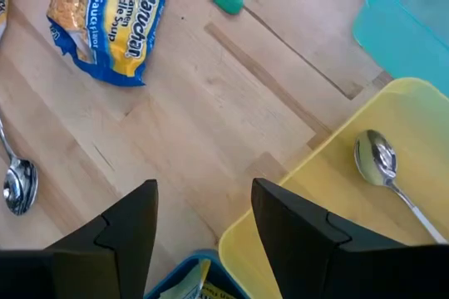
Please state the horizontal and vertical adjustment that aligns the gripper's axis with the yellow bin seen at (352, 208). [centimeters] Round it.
Right: 14 cm, down: 8 cm
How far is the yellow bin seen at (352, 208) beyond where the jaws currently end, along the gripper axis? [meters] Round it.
0.11 m
